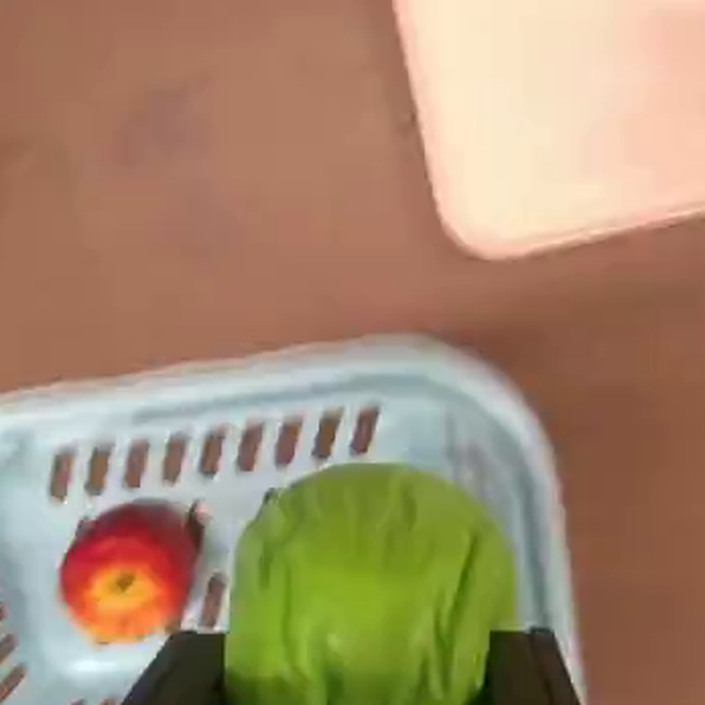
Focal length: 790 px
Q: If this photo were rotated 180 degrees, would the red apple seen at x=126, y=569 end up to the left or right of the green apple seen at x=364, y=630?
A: right
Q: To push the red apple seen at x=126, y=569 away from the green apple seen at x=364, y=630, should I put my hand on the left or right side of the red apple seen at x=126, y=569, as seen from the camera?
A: right
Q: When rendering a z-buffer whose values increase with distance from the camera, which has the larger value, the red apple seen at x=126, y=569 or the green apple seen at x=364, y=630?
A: the red apple
